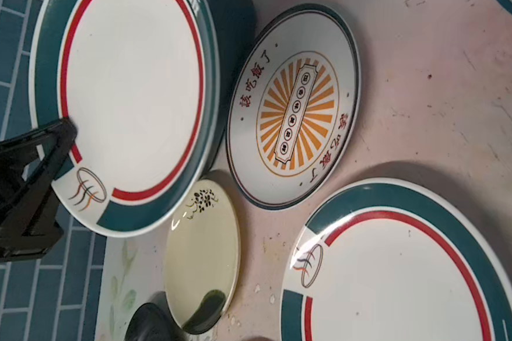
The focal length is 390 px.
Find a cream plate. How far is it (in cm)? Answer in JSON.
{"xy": [295, 98], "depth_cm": 37.5}
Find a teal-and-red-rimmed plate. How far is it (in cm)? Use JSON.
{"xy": [396, 288], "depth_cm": 27.0}
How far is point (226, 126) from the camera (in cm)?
44.2
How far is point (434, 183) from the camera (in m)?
0.27
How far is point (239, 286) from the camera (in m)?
0.40
